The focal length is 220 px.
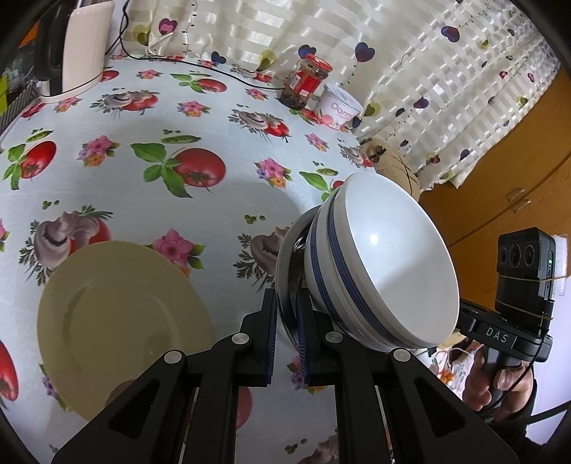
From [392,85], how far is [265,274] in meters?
0.69

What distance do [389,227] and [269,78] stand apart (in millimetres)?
547

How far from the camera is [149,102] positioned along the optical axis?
249mm

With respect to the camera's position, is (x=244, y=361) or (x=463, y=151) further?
(x=463, y=151)

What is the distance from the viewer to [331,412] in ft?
0.58

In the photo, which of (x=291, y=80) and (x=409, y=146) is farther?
(x=409, y=146)

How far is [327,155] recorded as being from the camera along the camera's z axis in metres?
0.40

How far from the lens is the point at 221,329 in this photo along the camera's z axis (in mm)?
176

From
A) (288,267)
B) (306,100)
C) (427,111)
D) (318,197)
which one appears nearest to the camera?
(288,267)

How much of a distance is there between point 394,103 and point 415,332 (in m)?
0.72

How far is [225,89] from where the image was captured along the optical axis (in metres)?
0.36

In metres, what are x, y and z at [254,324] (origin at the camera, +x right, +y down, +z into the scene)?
(-0.012, 0.035, 0.087)

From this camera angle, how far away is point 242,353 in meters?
0.07

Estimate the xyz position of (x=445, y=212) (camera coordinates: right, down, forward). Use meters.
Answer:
(0.757, -0.126, 0.821)

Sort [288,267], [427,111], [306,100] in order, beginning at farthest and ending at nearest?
[427,111] → [306,100] → [288,267]

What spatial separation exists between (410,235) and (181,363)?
0.16 meters

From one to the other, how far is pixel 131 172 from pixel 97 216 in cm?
6.5

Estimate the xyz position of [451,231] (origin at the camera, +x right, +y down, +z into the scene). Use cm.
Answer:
(77.2, -3.9, 79.3)

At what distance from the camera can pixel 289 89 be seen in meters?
0.40

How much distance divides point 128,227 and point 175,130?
0.16 meters

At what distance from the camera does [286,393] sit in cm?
17.2

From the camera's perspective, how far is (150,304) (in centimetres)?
13.6

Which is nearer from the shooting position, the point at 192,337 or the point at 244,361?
the point at 244,361
